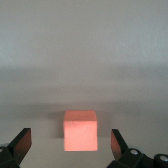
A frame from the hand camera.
The true width of the orange block at [81, 130] is 6.0 cm.
